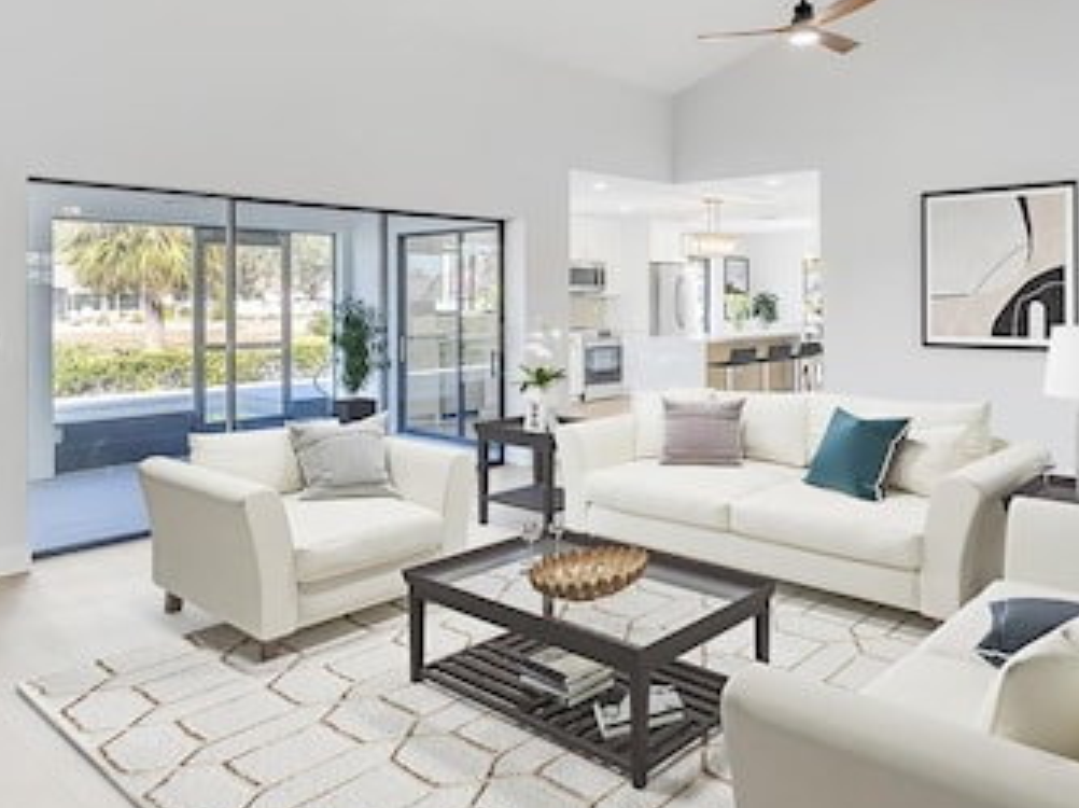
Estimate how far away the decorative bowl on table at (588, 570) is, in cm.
317.6
